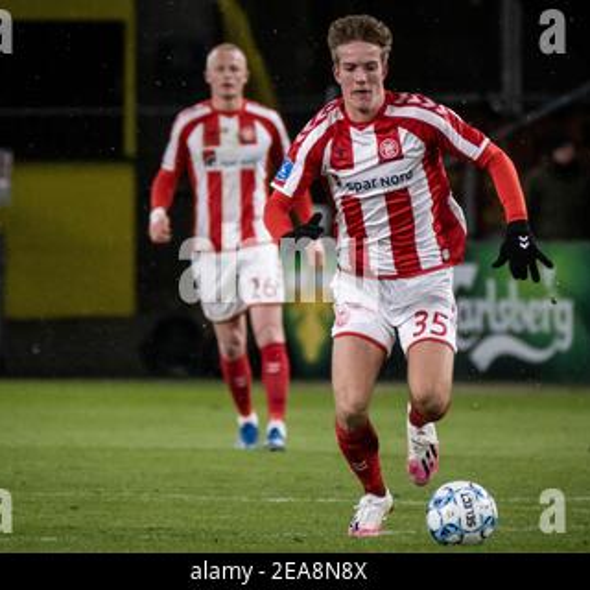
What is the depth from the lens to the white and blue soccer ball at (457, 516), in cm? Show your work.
Opposite edges: (425, 513), (498, 513)
True size across the line of sight ≈ 28.4 cm
Size in the image = 498 − 425 = 73 px
Focal length ≈ 2210 px
Depth = focal length × true size / size in the image = 2210 × 28.4 / 73 = 859.8 cm
